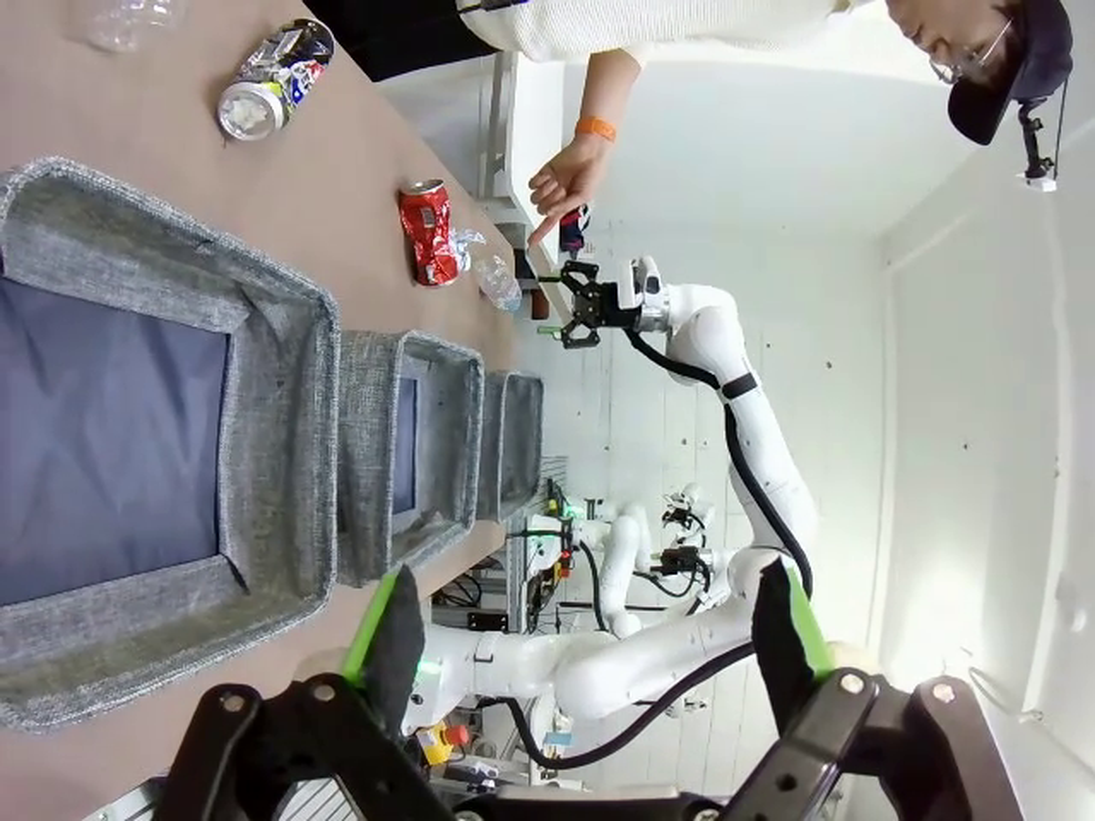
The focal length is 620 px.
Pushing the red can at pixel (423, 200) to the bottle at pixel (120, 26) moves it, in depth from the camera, closer
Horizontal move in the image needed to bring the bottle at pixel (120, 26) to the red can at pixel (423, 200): right.
